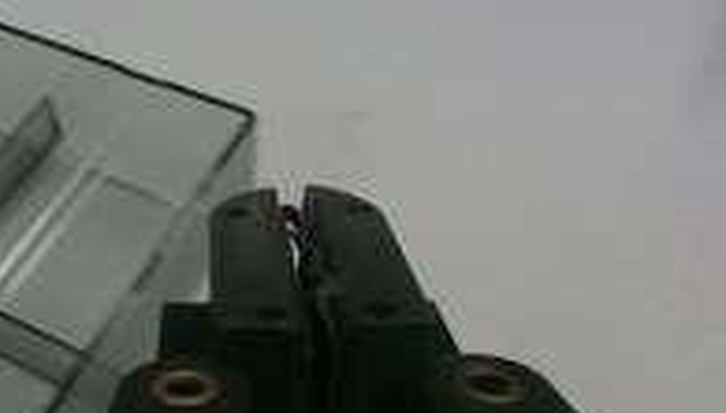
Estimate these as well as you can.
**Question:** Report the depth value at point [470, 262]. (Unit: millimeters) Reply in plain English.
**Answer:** Point [470, 262] is at a depth of 218mm.

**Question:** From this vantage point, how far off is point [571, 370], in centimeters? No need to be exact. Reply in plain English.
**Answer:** The z-distance from the camera to point [571, 370] is 20cm.

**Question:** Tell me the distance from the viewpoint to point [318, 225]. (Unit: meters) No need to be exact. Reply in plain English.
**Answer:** Looking through the camera, point [318, 225] is about 0.10m away.

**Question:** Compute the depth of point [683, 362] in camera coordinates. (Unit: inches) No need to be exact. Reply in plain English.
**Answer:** Point [683, 362] lies at roughly 8in from the camera.

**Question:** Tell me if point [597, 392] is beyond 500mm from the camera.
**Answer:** nope

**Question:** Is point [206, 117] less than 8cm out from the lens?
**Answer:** nope

